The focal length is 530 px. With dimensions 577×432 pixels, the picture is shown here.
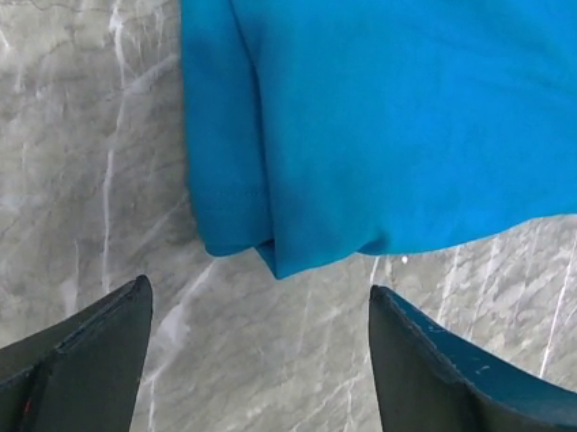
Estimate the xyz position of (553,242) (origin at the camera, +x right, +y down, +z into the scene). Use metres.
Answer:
(0.162, 0.016, 0.327)

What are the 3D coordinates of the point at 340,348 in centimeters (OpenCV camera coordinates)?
(2.6, 6.5, 26.1)

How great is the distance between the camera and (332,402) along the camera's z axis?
0.869 ft

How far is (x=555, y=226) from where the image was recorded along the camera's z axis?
325mm

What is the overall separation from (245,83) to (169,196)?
5.2 centimetres

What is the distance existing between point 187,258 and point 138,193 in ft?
0.109

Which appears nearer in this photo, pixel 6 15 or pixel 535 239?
pixel 6 15

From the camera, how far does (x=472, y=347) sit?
9.7 cm

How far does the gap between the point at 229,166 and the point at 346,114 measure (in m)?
0.054

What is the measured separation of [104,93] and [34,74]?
0.023 m

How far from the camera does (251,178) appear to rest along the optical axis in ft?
0.660

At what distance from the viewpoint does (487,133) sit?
25.3cm

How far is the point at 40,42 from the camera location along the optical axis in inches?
6.86

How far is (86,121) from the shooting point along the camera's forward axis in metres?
0.185

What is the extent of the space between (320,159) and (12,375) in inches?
5.82

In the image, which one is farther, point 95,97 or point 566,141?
point 566,141

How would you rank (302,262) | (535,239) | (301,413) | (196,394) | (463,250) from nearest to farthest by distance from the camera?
(302,262)
(196,394)
(301,413)
(463,250)
(535,239)

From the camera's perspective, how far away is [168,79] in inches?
7.74

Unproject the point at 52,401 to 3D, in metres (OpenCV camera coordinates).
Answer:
(-0.039, 0.031, 0.086)

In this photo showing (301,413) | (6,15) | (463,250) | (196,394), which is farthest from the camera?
(463,250)

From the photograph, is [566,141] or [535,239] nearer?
[566,141]

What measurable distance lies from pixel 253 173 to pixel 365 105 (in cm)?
5.8

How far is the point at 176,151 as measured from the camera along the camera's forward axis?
0.203 meters
